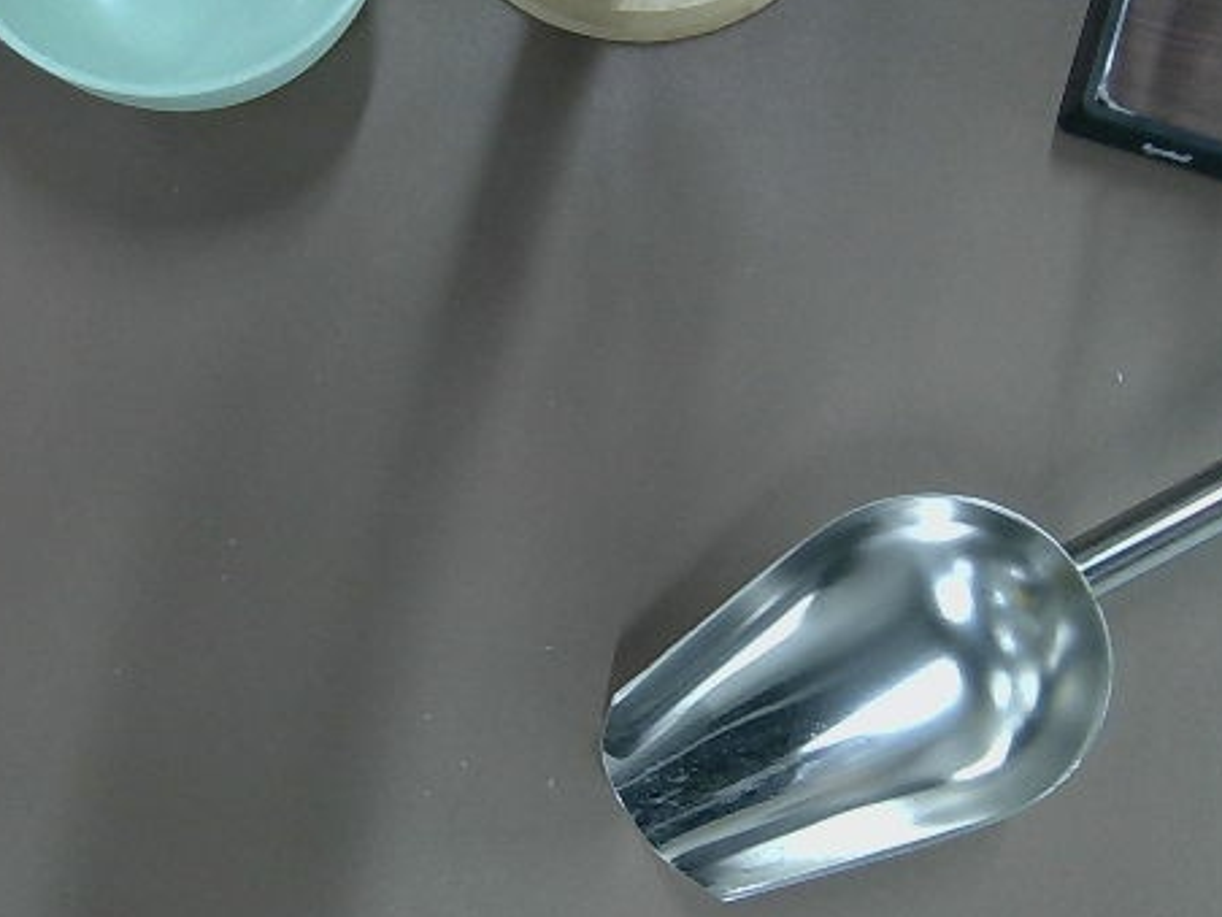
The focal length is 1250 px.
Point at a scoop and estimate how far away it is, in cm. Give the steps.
Position in the image: (904, 683)
Opposite edges: (947, 496), (1042, 795)
Size in pixels = √((1042 − 947)² + (795 − 496)²) = 314 px
True size ≈ 9.0 cm
Distance from the camera = focal length × true size / size in pixels = 1250 × 9.0 / 314 = 35.8 cm
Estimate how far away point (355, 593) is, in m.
0.395
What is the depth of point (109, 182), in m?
0.405
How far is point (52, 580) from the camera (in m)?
0.395
